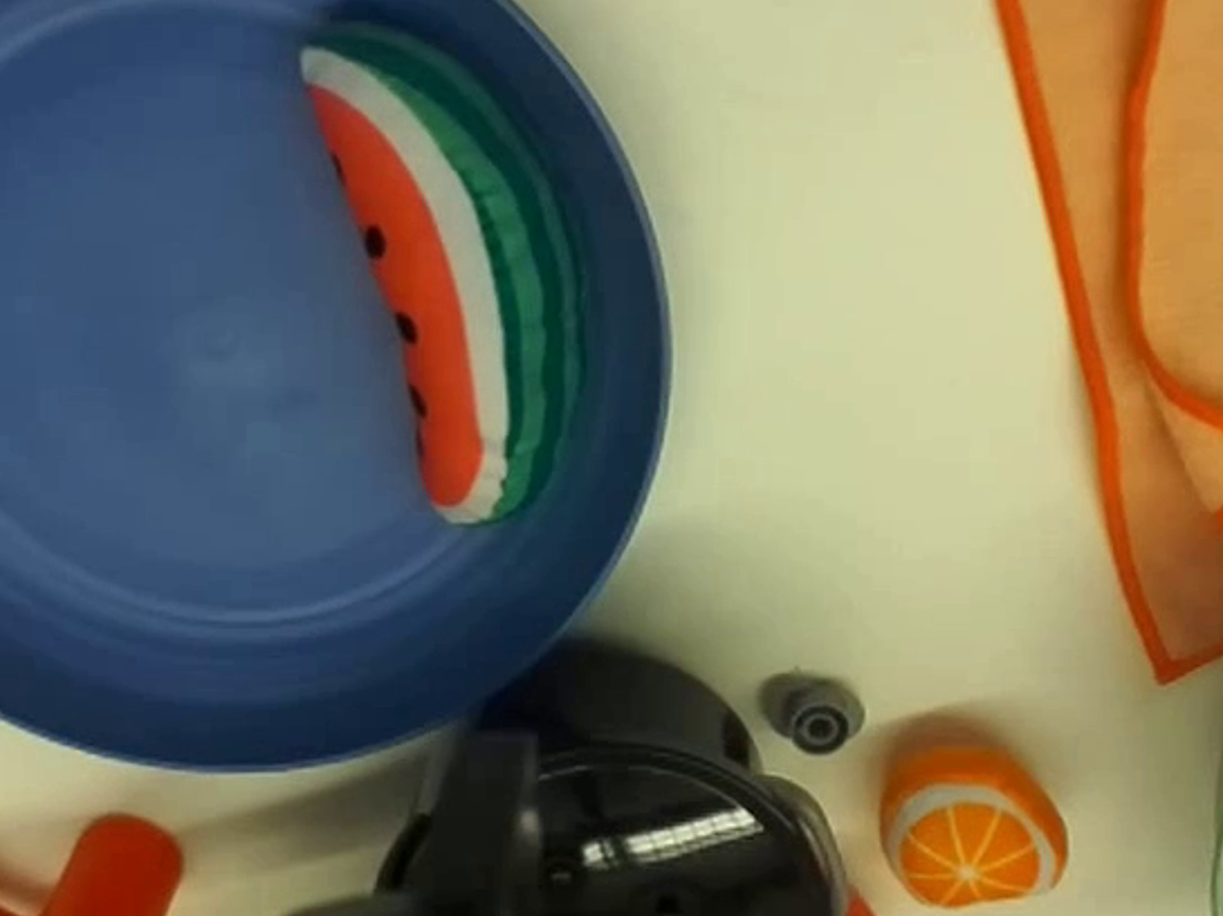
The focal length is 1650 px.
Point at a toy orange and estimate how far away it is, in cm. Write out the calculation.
Position in the image: (970, 816)
Opposite edges: (883, 826), (1064, 826)
Span in the image = 1064 - 883 = 181 px
True span ≈ 5.7 cm
Distance = focal length * true span / span in the image = 1650 * 5.7 / 181 = 52.0 cm
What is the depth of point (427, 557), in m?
0.494
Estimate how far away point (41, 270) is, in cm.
45.4
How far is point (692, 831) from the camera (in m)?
0.442
